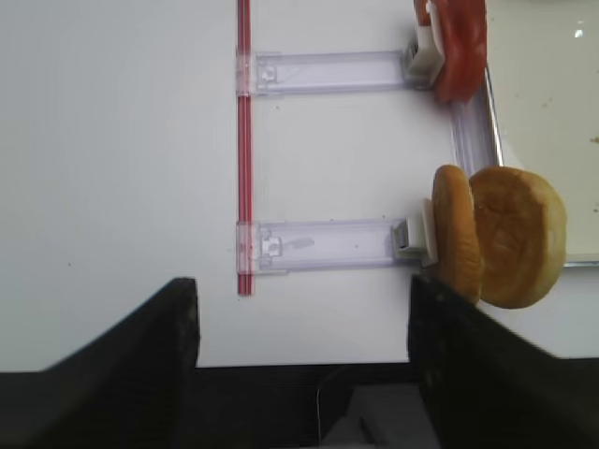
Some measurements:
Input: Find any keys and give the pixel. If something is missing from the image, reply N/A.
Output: N/A
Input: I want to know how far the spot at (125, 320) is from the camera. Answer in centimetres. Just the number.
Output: 9.3
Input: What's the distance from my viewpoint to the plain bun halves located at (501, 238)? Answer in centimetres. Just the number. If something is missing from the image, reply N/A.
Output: 28.3
